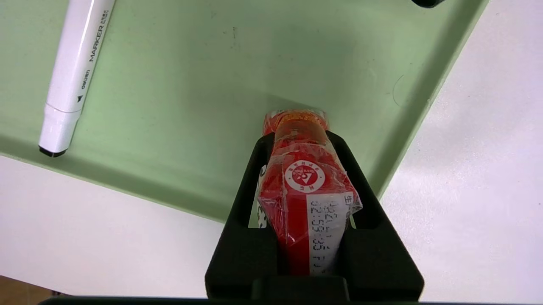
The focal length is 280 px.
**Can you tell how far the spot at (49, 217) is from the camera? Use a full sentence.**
In this image, the depth of the spot at (49, 217) is roughly 20.4 centimeters.

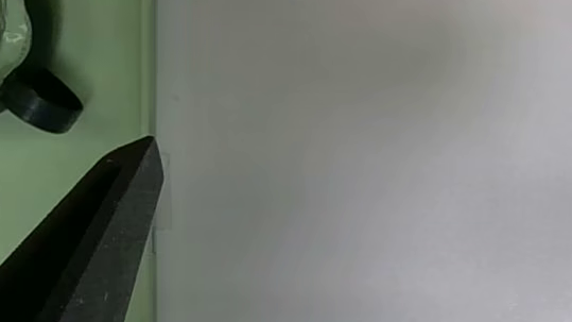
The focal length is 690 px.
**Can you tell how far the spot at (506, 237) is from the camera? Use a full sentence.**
In this image, the depth of the spot at (506, 237) is roughly 25.9 centimeters.

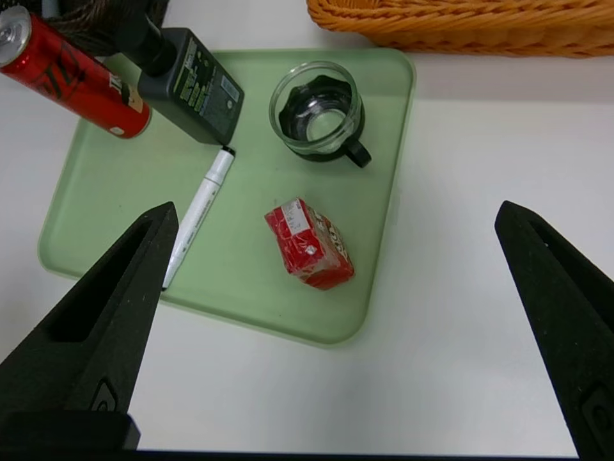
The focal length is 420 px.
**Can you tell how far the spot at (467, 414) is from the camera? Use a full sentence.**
In this image, the depth of the spot at (467, 414) is roughly 29.1 centimeters.

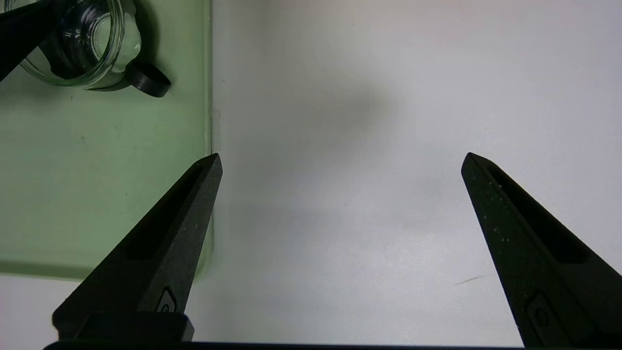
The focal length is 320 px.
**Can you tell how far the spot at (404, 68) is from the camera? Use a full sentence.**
In this image, the depth of the spot at (404, 68) is roughly 22.8 centimeters.

